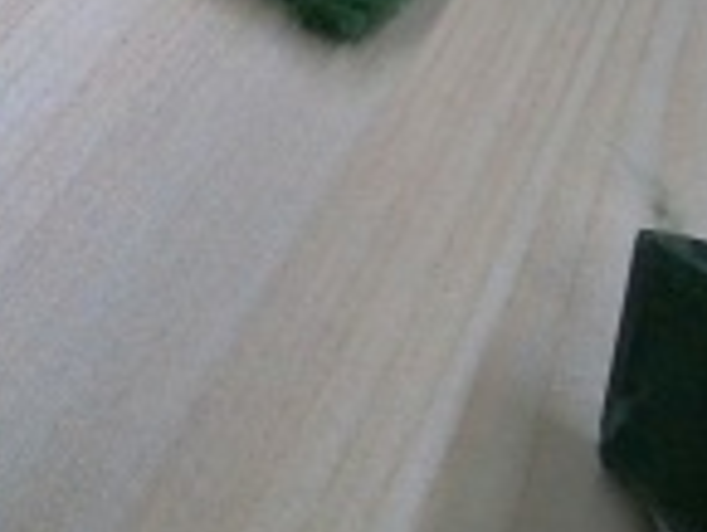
(1) Estimate, in the real 3D scene, the distance from the spot at pixel [17, 441] to the spot at pixel [324, 7].
Solution: Close to 6.2cm.
(2) Camera-to-spot at pixel [368, 231] range?
Solution: I'd estimate 11.8cm.
(3) Depth estimate for the spot at pixel [387, 95], please.
Solution: I'd estimate 12.7cm.
(4) How far from the camera would you say the spot at pixel [17, 441] is?
Solution: Its depth is about 10.0cm.
(5) Estimate depth: the spot at pixel [465, 397].
Solution: It's 11.2cm away.
(6) I'd like to know the distance between the spot at pixel [387, 95] and the spot at pixel [465, 397].
Solution: Best guess: 3.7cm.
(7) Tell me the distance from the camera to the spot at pixel [114, 100].
Solution: Maybe 11.9cm.
